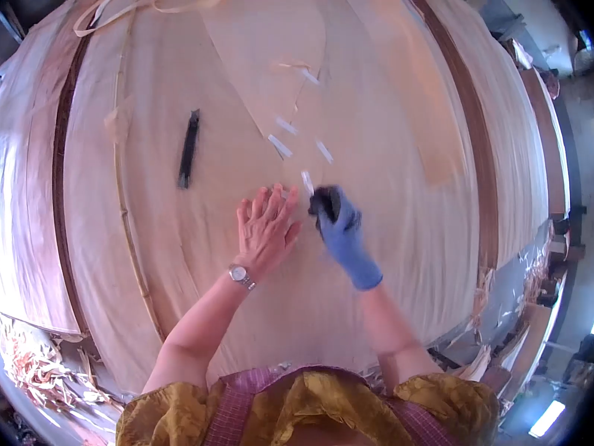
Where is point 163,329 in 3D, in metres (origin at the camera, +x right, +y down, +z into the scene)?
(-0.281, 0.232, 0.391)

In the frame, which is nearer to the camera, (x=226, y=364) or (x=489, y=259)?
(x=226, y=364)

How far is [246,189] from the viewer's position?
437 millimetres

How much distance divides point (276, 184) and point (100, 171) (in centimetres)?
37.9

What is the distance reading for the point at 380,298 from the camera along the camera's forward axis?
0.35 m

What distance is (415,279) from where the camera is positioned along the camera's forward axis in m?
0.56

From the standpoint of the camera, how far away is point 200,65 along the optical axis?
38.7cm

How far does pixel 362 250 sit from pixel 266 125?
0.31m

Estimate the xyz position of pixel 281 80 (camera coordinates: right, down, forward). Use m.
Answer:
(-0.032, -0.316, 0.437)

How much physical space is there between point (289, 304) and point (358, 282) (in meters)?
0.18

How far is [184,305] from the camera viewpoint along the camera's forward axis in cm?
40.9

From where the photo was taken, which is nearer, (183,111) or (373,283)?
(373,283)

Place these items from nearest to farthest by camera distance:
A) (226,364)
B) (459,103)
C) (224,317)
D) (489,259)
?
1. (224,317)
2. (226,364)
3. (459,103)
4. (489,259)

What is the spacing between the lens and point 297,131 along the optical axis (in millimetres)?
455

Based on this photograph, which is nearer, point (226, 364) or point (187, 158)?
point (187, 158)

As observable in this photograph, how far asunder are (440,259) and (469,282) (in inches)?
9.85

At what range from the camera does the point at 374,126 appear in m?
0.50

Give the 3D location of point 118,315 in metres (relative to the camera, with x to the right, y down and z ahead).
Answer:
(-0.393, 0.214, 0.364)

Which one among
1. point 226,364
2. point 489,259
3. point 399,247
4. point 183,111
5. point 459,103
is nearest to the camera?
point 183,111

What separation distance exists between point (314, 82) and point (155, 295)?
583mm

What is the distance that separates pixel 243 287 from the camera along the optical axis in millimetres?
376

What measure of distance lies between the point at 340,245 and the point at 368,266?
5.8 centimetres

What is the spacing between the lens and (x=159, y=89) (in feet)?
1.21
